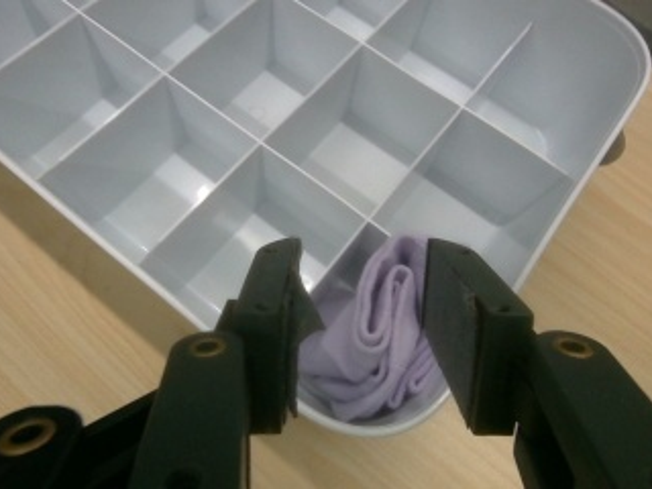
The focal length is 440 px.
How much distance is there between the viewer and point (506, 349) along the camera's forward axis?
7.3 cm

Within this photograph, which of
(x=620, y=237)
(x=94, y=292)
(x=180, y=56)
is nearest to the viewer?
(x=94, y=292)

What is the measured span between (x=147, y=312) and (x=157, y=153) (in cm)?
8.7

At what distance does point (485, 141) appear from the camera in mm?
220

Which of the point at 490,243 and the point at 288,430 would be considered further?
the point at 490,243

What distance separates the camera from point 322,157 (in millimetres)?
261

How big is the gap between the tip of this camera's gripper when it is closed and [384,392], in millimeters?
67

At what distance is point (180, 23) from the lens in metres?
0.279

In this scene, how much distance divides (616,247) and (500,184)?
3.28 inches

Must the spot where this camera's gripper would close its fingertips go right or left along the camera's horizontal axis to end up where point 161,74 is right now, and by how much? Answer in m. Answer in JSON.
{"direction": "left", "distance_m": 0.087}

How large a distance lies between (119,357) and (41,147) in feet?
0.432

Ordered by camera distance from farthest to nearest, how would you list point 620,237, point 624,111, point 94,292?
point 620,237 > point 94,292 > point 624,111

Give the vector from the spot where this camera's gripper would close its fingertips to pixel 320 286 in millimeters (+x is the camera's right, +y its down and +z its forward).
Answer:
(-10, 11, 74)

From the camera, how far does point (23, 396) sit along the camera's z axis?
21.0cm

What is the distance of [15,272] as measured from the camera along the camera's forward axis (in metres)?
0.229

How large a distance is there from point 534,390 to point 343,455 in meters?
0.164

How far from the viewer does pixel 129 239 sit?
0.237 m

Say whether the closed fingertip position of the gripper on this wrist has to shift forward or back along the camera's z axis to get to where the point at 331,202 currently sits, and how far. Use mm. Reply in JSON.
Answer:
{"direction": "forward", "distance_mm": 88}

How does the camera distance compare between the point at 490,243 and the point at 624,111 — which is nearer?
the point at 624,111

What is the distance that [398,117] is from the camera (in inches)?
9.74

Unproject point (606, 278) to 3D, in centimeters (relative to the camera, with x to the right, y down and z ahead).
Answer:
(15.7, 1.9, 24.8)

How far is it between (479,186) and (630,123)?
0.414ft

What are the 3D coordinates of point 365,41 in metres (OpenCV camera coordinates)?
(0.020, -0.104, 0.228)

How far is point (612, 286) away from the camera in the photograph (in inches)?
9.70

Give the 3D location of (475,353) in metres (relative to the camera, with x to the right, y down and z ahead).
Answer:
(0.025, 0.018, 0.074)

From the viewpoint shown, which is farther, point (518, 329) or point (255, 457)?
point (255, 457)

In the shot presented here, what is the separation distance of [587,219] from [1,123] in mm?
325
